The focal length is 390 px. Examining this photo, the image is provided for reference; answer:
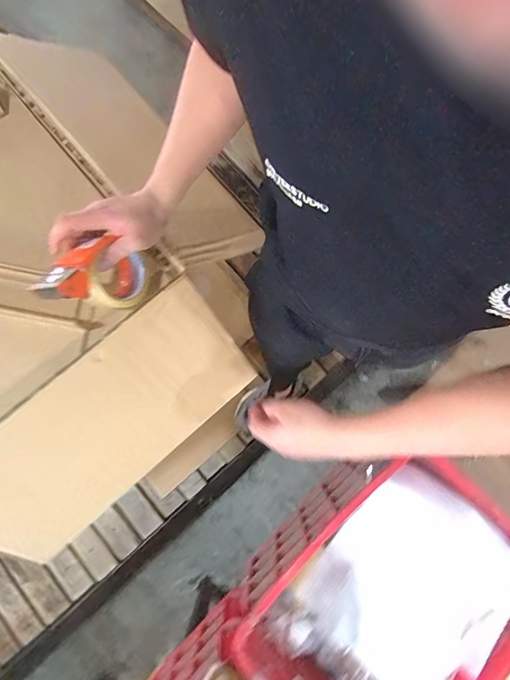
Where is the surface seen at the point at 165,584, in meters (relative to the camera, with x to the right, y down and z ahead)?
(-0.439, 1.203, 1.917)

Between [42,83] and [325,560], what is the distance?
1.13 meters

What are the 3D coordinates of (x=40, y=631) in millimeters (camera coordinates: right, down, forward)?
(-746, 1011, 1355)

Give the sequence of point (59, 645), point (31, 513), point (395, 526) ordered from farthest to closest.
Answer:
point (59, 645) > point (395, 526) > point (31, 513)

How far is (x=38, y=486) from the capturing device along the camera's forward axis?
0.59 m

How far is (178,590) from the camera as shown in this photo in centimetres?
190.4

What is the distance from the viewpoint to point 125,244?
1.690 feet

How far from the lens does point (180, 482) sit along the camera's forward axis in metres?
1.43

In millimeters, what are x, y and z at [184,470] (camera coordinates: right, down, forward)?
(-260, 481, 1434)

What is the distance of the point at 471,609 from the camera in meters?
0.82

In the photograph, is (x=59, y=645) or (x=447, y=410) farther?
(x=59, y=645)

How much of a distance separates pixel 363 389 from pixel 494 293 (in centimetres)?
186.1

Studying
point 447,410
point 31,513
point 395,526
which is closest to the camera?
point 447,410

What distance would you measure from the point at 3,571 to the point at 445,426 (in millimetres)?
1618

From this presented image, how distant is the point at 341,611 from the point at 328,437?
2.081 ft

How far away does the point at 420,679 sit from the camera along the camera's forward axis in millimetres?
813

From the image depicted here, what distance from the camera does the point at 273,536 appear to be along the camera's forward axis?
114.8cm

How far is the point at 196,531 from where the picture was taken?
6.338 feet

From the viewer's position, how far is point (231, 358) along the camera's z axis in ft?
2.12

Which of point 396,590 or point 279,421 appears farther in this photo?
point 396,590

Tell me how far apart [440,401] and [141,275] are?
1.418 ft

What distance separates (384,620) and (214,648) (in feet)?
1.39

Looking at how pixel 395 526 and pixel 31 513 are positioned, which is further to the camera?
pixel 395 526
